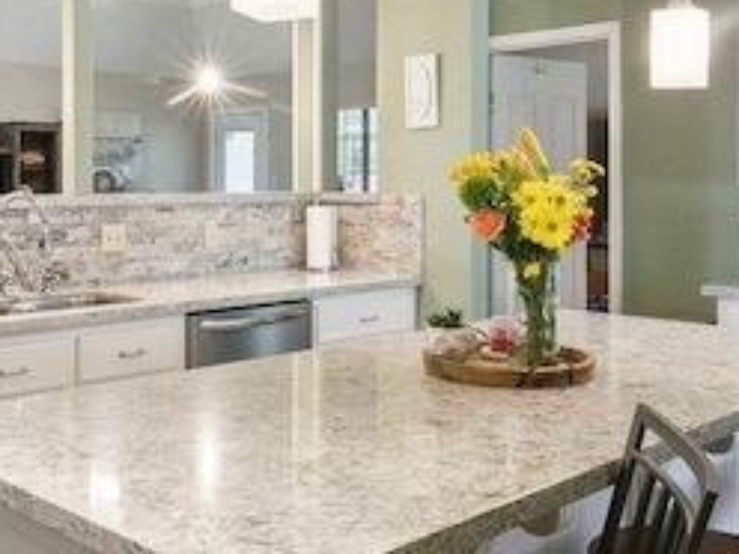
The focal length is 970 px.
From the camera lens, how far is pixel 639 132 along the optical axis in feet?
16.1

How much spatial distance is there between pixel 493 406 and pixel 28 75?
18.6 feet

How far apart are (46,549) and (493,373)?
3.27 ft

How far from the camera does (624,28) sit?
4.90 m

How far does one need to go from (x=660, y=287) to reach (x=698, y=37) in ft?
8.11

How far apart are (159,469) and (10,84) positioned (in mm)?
5822

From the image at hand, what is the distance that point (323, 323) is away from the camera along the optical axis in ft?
12.8

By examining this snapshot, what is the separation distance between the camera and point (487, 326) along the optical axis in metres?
2.55

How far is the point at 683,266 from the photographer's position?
4.84m

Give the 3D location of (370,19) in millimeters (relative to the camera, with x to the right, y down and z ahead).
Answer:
(1, -1972, 7277)

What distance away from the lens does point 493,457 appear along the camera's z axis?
1.56 metres

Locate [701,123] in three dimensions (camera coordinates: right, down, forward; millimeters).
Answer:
(1551, -738, 4706)

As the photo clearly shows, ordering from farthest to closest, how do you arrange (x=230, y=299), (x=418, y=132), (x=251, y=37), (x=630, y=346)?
1. (x=251, y=37)
2. (x=418, y=132)
3. (x=230, y=299)
4. (x=630, y=346)

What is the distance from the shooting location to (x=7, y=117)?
260 inches

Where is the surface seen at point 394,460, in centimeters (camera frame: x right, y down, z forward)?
(3, 28, 153)

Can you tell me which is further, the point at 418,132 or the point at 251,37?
the point at 251,37

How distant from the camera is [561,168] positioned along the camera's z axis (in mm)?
5769

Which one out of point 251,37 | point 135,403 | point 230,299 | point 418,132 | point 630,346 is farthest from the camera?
point 251,37

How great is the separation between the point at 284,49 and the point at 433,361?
5455 mm

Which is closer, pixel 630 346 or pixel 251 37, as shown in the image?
pixel 630 346

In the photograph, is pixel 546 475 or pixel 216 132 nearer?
pixel 546 475

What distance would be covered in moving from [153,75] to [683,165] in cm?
429

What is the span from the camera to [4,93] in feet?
21.5
